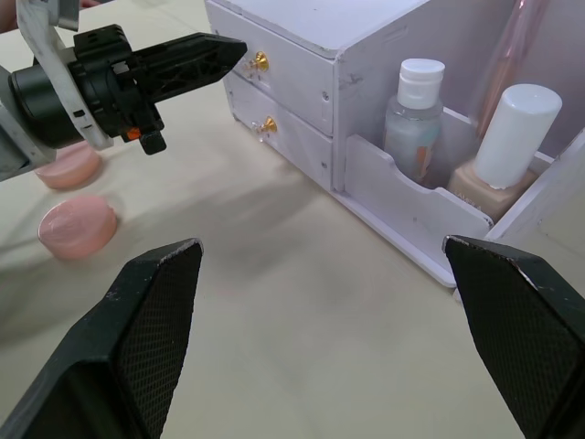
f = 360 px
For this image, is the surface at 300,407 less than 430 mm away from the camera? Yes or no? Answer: yes
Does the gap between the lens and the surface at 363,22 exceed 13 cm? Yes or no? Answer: yes
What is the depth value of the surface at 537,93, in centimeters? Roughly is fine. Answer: roughly 16 cm
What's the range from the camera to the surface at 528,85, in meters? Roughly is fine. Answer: roughly 0.16 m
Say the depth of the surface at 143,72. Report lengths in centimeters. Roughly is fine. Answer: roughly 20 cm
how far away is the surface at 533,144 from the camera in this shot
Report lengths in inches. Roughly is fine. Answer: roughly 6 in
